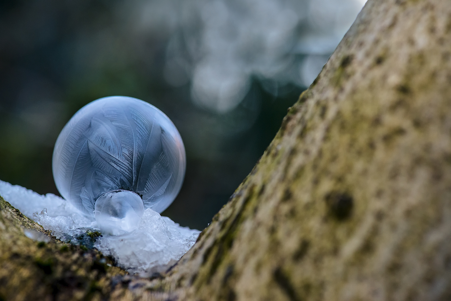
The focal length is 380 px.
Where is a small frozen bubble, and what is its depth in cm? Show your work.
Position in the image: (118, 212)
Endpoints: (95, 220), (143, 203)
Size in pixels = sqrt((143 - 95)^2 + (220 - 203)^2) = 51 px
True size: about 1.6 cm
Depth = focal length * true size / size in pixels = 380 * 1.6 / 51 = 11.9 cm
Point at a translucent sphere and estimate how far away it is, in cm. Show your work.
Position in the image: (119, 158)
Endpoints: (52, 160), (185, 156)
Size in pixels = sqrt((185 - 52)^2 + (160 - 156)^2) = 133 px
True size: about 4.8 cm
Depth = focal length * true size / size in pixels = 380 * 4.8 / 133 = 13.7 cm
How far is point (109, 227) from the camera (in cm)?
12.0
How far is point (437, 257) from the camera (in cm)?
7.3
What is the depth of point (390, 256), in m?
0.074
